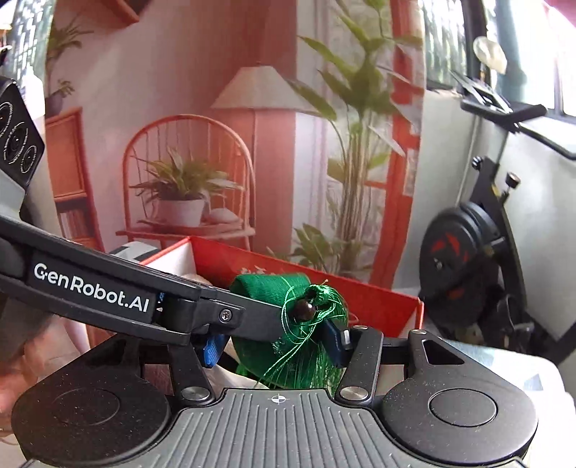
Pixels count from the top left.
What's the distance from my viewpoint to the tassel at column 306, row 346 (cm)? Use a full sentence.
The z-distance from the camera to the tassel at column 306, row 346 is 12.8 centimetres.

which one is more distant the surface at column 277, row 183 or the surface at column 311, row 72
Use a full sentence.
Between the surface at column 277, row 183 and the surface at column 311, row 72, the more distant from the lens is the surface at column 277, row 183.

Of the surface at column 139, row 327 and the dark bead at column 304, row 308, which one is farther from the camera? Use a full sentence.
Of the pair the dark bead at column 304, row 308 and the surface at column 139, row 327, the one farther out is the dark bead at column 304, row 308.

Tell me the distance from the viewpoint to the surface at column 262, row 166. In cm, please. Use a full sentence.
From the viewpoint of this photo, the surface at column 262, row 166 is 74.0 centimetres away.

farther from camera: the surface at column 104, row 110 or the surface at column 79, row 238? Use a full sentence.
Ranking the surface at column 104, row 110 and the surface at column 79, row 238 by depth, the farther comes out as the surface at column 79, row 238.

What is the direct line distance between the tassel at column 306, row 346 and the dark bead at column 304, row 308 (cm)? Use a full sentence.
distance from the tassel at column 306, row 346 to the dark bead at column 304, row 308 is roughly 2.1 centimetres

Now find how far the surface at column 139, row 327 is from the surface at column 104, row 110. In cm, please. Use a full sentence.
The 3D distance between the surface at column 104, row 110 and the surface at column 139, row 327 comes to 86.6 centimetres.

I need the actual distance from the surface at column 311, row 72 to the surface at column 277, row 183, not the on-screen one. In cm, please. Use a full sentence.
The direct distance between the surface at column 311, row 72 and the surface at column 277, row 183 works out to 33.9 centimetres.

